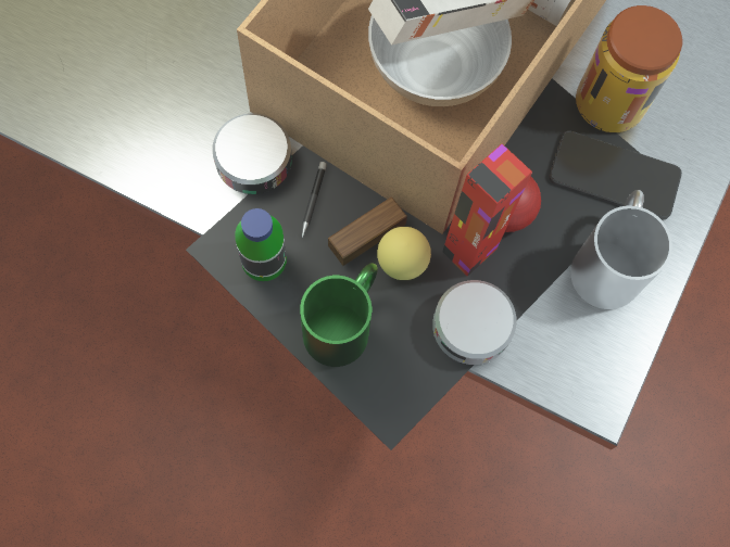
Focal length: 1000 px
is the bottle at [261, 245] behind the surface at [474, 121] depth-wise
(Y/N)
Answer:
N
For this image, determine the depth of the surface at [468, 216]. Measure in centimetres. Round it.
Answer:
96 centimeters.
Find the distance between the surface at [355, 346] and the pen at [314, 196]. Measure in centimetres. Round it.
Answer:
Around 20 centimeters, point to point.
